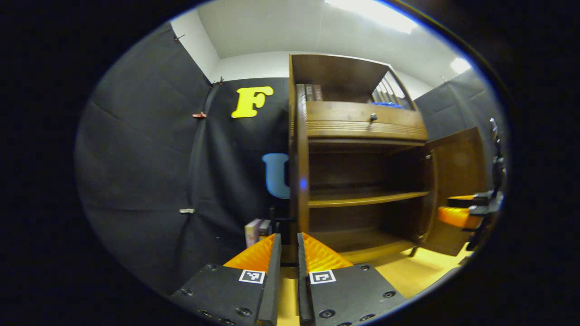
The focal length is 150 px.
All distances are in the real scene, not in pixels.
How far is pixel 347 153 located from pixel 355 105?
1.204 feet

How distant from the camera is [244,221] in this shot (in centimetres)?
79.5

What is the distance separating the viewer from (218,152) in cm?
82.3

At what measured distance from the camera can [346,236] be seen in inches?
25.53

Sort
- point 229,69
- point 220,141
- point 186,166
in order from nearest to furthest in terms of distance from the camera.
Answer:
point 186,166 → point 220,141 → point 229,69

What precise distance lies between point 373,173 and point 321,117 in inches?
20.51

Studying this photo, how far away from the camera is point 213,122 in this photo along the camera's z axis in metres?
0.849

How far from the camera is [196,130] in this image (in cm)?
78.7

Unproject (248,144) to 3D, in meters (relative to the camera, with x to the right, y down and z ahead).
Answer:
(-0.247, -0.147, 0.865)

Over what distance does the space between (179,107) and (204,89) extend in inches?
13.70

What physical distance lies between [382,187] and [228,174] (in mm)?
916

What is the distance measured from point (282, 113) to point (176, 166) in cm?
75.3

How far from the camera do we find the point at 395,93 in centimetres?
55.6

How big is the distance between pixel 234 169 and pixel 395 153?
0.941 metres

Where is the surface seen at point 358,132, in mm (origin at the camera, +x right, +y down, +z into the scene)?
(227, -120, 426)

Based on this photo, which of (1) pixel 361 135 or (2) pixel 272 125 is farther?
(2) pixel 272 125

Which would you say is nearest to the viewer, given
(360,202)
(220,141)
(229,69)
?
(360,202)

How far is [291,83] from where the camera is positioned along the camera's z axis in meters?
0.503

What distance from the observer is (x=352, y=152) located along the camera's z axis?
2.457 feet

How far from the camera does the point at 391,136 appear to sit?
1.342ft

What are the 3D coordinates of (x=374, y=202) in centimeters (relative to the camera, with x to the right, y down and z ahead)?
(27.2, 13.6, 39.2)

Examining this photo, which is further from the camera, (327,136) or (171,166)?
(171,166)

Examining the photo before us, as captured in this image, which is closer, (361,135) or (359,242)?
(361,135)
